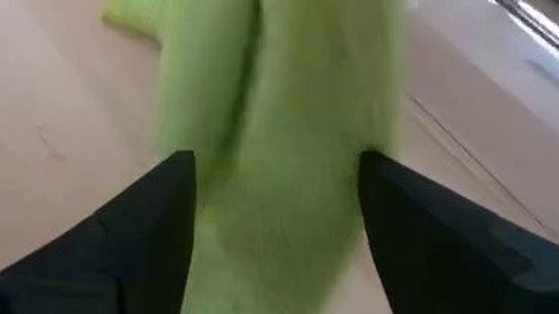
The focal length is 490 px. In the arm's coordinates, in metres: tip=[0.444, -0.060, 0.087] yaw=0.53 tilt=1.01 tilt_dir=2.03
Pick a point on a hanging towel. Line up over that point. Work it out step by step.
Hanging towel: pixel (279, 29)
Where the gripper would land: (282, 198)
Gap right in the picture ≈ -0.005 m
Gap up in the picture ≈ 0.026 m
Picture right, in the arm's axes = (cos(yaw), sin(yaw)) = (cos(0.53), sin(0.53)) = (0.863, 0.506)
Picture up, in the arm's axes = (-sin(yaw), cos(yaw)) = (-0.506, 0.863)
Move = gap right × picture right + gap up × picture up = -0.005 × (0.863, 0.506) + 0.026 × (-0.506, 0.863) = (-0.017, 0.020) m
Target = tip + move = (0.444, -0.060) + (-0.017, 0.020) = (0.427, -0.040) m
Length of the move = √((-0.017)² + 0.020²) = 0.026 m
Already lined up (within 0.02 m)? 0.026 ≥ 0.02, so no
